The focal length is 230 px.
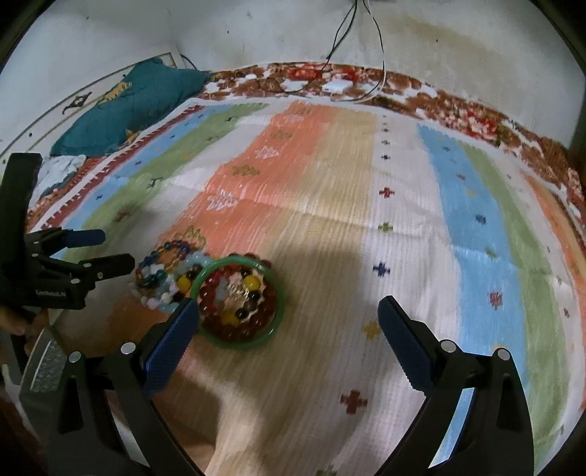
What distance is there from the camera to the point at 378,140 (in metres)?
0.369

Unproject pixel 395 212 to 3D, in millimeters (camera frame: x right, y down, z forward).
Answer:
(118, -31, 237)

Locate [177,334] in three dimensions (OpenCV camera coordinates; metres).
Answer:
(-0.049, 0.040, 0.081)

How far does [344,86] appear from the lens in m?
0.599

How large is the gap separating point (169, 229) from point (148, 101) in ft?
1.947

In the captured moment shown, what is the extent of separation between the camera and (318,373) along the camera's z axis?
13.7cm

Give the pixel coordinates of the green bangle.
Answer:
[238,304]

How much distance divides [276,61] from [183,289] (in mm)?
973

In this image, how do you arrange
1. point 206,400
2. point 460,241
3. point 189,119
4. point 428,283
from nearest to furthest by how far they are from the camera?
1. point 206,400
2. point 428,283
3. point 460,241
4. point 189,119

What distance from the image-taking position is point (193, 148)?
0.371m

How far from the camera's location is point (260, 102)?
0.534 metres

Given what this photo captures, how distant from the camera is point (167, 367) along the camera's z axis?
68mm

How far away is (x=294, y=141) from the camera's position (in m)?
0.365

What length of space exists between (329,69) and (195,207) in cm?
77.5

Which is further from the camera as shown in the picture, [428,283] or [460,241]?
[460,241]

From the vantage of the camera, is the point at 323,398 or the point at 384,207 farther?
the point at 384,207

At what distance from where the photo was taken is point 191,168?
1.039ft

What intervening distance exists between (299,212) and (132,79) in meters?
0.951
